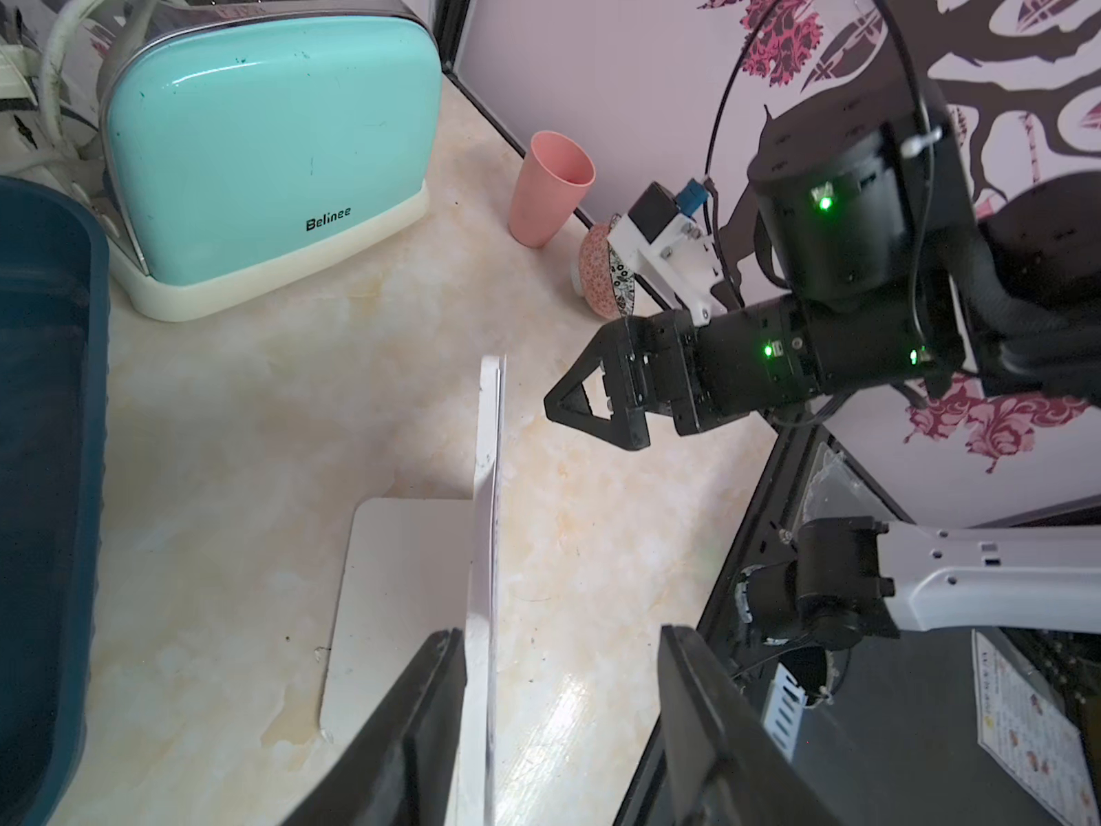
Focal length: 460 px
Would a left-to-right scan of this photo reach the pink cup seen at <535, 204> before the toaster seen at <265, 110>? Answer in JSON.
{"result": "no"}
Imagine a barrier running down the left edge of the frame. Which would be nearer to it sideways, the pink cup seen at <535, 204> or the toaster seen at <265, 110>? Answer in JSON.
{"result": "the toaster"}
Suppose the toaster seen at <265, 110> and the pink cup seen at <535, 204> traded spots. Would the toaster seen at <265, 110> then be farther from the camera than the pink cup seen at <535, 204>? Answer in JSON.
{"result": "yes"}
